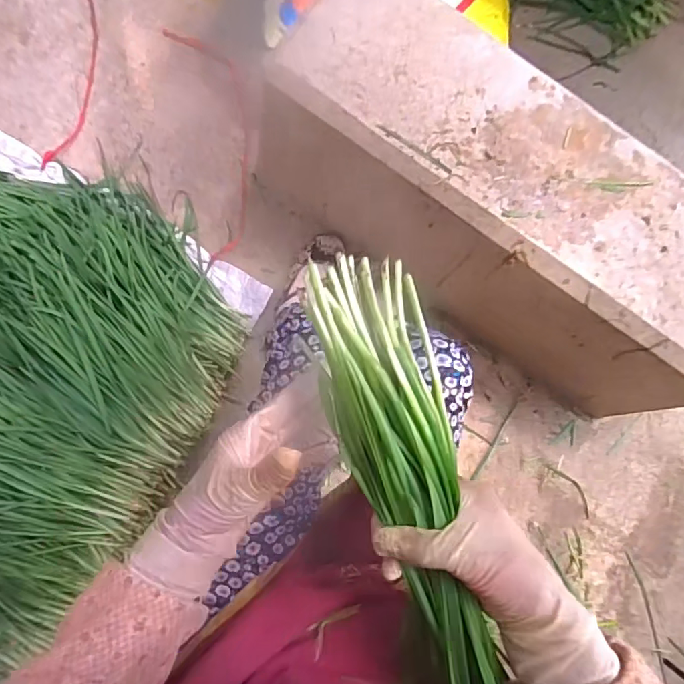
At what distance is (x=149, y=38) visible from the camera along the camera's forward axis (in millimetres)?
1036

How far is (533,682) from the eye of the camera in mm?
313

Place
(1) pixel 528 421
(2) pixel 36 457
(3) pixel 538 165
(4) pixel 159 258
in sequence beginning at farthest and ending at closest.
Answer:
(1) pixel 528 421 → (4) pixel 159 258 → (3) pixel 538 165 → (2) pixel 36 457

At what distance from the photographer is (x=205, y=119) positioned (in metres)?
1.009

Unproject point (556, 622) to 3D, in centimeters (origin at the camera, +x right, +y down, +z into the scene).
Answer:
(13.3, 17.5, 30.0)

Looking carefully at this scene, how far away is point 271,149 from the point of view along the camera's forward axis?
841mm

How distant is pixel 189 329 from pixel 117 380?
148mm

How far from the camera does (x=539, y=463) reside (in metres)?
0.954

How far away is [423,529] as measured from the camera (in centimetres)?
31.2

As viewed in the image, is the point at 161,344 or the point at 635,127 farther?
the point at 635,127

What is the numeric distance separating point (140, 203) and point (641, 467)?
1068 millimetres

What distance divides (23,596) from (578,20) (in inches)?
55.90

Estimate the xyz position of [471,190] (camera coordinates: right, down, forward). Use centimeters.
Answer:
(16.9, -19.5, 71.4)

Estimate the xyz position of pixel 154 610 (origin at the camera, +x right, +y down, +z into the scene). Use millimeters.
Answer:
(-123, 176, 304)

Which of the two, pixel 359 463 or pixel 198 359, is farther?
pixel 198 359

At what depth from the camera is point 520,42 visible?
1.162m

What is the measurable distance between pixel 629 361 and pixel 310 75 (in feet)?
2.341

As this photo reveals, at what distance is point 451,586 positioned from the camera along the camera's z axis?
0.324 metres

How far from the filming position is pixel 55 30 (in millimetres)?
1000

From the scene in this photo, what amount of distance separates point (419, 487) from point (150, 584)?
7.40 inches

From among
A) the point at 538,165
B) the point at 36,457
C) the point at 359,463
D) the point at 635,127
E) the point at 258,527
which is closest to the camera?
the point at 359,463

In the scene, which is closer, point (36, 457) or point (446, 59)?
point (36, 457)

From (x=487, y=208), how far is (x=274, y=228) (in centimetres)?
41.3
